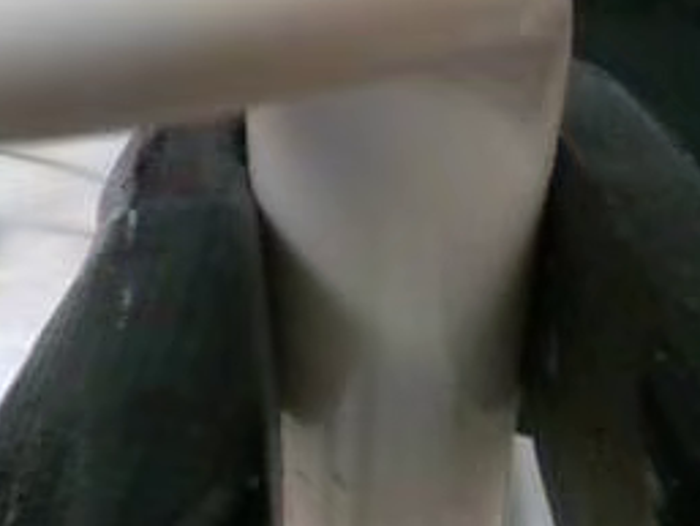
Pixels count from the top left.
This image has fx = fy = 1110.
**Question:** Let me know the depth of pixel (461, 183).
**Answer:** It's about 2.8 in away.

**Question:** Does the gap between the lens and pixel (61, 58) exceed 1 in? Write 1 for yes and 0 for no.
**Answer:** 1

**Question:** Estimate the distance between the camera and pixel (6, 451).
**Answer:** Pixel (6, 451) sits about 2.5 in away.

**Question:** Give me the depth of the cream dustpan handle near (396, 331).
**Answer:** Somewhere near 3.1 in.

**Question:** the depth at pixel (548, 309)?
**Answer:** Around 3.2 in.

**Question:** What is the depth value of pixel (641, 208)?
**Answer:** 2.8 in, roughly.

